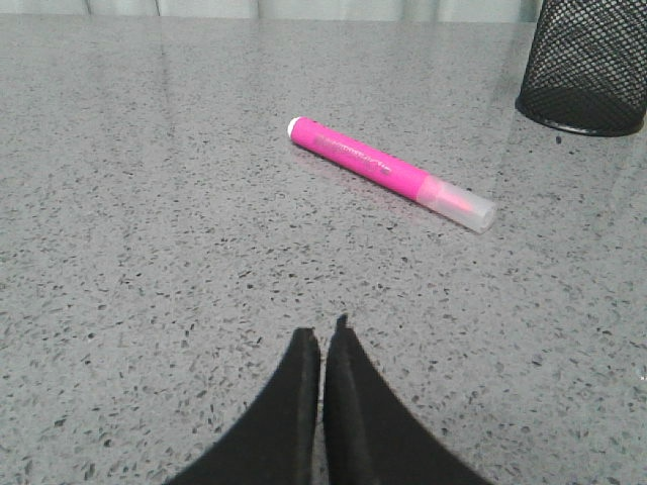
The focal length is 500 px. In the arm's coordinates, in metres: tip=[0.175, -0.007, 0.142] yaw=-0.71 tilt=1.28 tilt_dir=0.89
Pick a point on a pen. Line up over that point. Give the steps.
Pen: pixel (389, 172)
Spot straight below the gripper: (326, 456)
Offset right in the picture ~ 0.033 m
Offset up in the picture ~ 0.146 m
Picture right, in the arm's axes = (cos(yaw), sin(yaw)) = (cos(-0.71), sin(-0.71)) = (0.758, -0.652)
Picture up, in the arm's axes = (-sin(yaw), cos(yaw)) = (0.652, 0.758)
Move = offset right * picture right + offset up * picture up = 0.033 * (0.758, -0.652) + 0.146 * (0.652, 0.758) = (0.120, 0.089) m
New position = tip + move = (0.175, -0.007) + (0.120, 0.089) = (0.295, 0.082) m
Length of the move = sqrt(0.120**2 + 0.089**2) = 0.149 m
Lined up already (within 0.02 m)? 0.149 >= 0.02, so no
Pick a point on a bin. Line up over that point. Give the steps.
Bin: pixel (588, 66)
Spot straight below the gripper: (326, 456)
Offset right in the picture ~ 0.171 m
Offset up in the picture ~ 0.249 m
Picture right, in the arm's axes = (cos(yaw), sin(yaw)) = (cos(-0.71), sin(-0.71)) = (0.758, -0.652)
Picture up, in the arm's axes = (-sin(yaw), cos(yaw)) = (0.652, 0.758)
Move = offset right * picture right + offset up * picture up = 0.171 * (0.758, -0.652) + 0.249 * (0.652, 0.758) = (0.292, 0.077) m
New position = tip + move = (0.175, -0.007) + (0.292, 0.077) = (0.467, 0.070) m
Length of the move = sqrt(0.292**2 + 0.077**2) = 0.302 m
Lined up already (within 0.02 m)? 0.302 >= 0.02, so no
